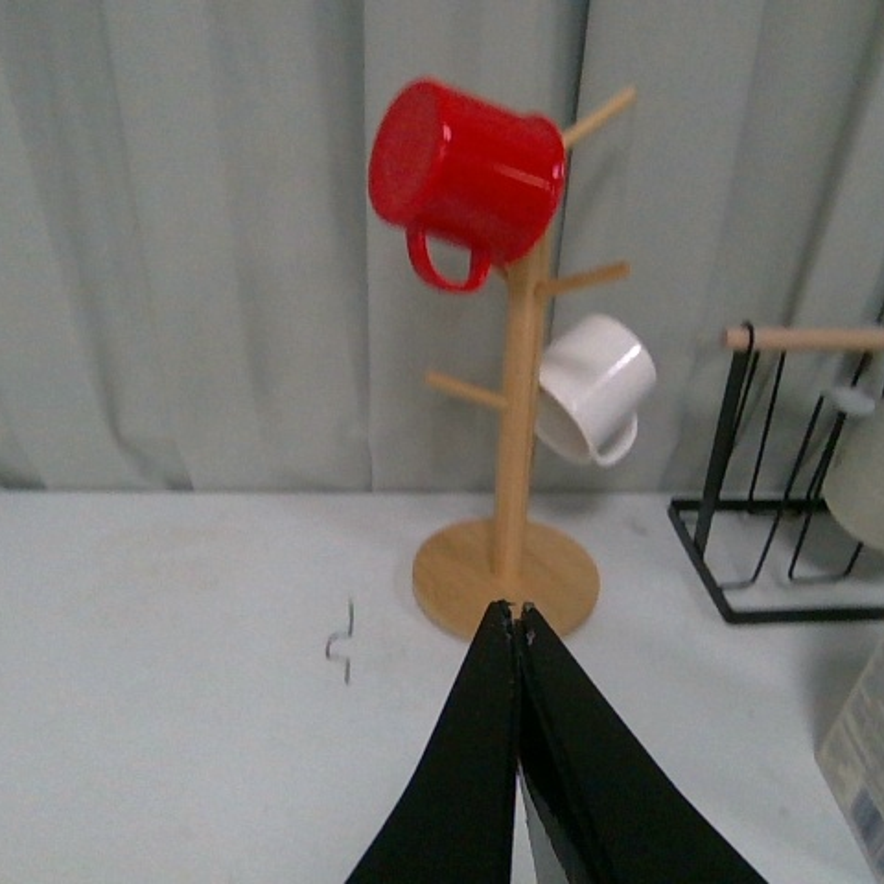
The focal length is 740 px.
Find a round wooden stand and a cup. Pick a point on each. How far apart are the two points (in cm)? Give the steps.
Round wooden stand: at (457, 581), depth ~ 49.5 cm
Cup: at (465, 170), depth ~ 31.9 cm
Offset across the image ~ 20.9 cm
Depth offset = 49.5 - 31.9 = 17.6 cm
Straight-line distance = sqrt(offset across the image**2 + depth offset**2) = sqrt(20.9**2 + 17.6**2) = 27.3 cm
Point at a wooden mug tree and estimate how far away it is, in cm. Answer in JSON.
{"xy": [507, 557], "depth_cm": 48.7}
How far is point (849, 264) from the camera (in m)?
0.486
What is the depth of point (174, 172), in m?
0.436
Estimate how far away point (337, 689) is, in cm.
43.3
